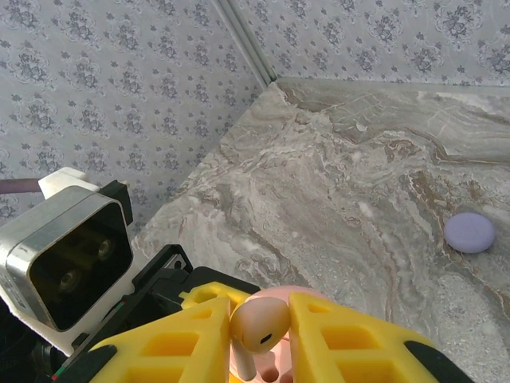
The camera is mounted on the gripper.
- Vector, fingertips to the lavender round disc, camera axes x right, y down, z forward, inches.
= (9.6, 0.5, 10.2)
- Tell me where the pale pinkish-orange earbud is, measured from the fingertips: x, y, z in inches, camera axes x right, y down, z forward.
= (0.0, 0.0, -0.4)
